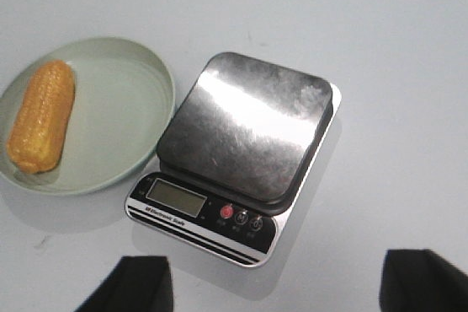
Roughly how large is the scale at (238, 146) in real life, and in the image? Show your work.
Actual size ≈ 19.6 cm
Edge pixels: (191, 243), (271, 64)
Size in the image = sqrt((271 - 191)^2 + (243 - 64)^2) = 196 px
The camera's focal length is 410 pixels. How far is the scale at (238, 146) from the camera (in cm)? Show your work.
Distance = focal length * actual size / size in the image = 410 * 19.6 / 196 = 41.0 cm
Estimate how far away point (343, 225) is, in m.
0.378
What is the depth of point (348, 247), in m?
0.369
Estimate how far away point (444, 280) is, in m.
0.095
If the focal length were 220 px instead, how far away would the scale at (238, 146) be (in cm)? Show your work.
Distance = focal length * actual size / size in the image = 220 * 19.6 / 196 = 22.0 cm
